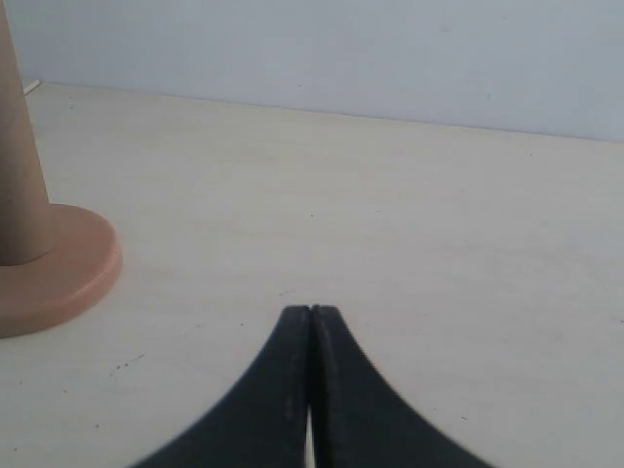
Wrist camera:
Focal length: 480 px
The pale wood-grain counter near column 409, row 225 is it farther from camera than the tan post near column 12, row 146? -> yes
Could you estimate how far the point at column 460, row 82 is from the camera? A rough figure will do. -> It's roughly 63 cm from the lens.
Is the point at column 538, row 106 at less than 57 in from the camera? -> yes
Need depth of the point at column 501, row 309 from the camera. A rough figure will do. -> I'd estimate 39 cm.
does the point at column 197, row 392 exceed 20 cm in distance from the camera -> yes
